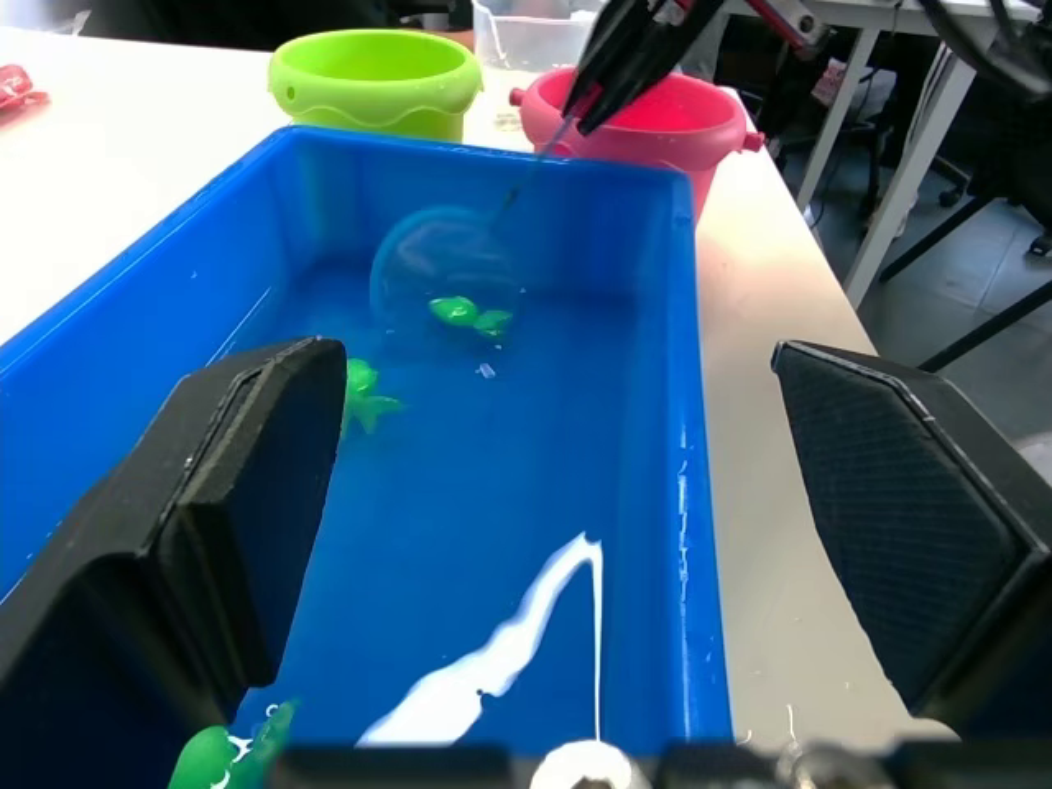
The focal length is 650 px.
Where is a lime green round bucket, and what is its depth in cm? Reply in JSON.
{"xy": [378, 94], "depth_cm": 31.2}
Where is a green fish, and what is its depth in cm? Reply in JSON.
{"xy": [364, 406], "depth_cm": 24.8}
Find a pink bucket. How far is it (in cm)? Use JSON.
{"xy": [674, 119], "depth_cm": 35.4}
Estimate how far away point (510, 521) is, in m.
0.214
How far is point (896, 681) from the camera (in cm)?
7.0
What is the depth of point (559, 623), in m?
0.188
